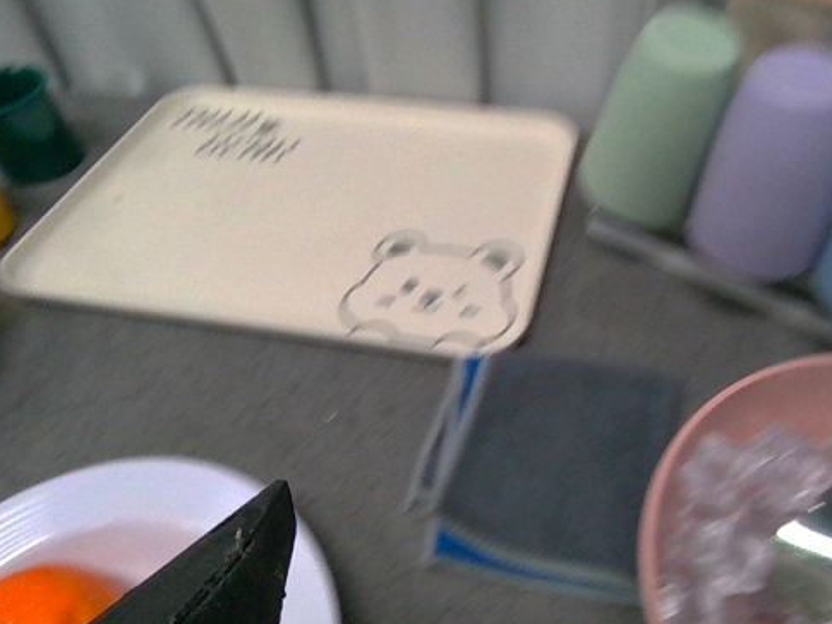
<question>Would the fingertips stop short of the orange at 16,618 with the gripper advancing 0.2 metres? Reply YES or NO.</question>
<answer>NO</answer>
<question>How should the gripper move sideways to line up with the orange at 16,618: to the left or to the right?</question>
<answer>left</answer>
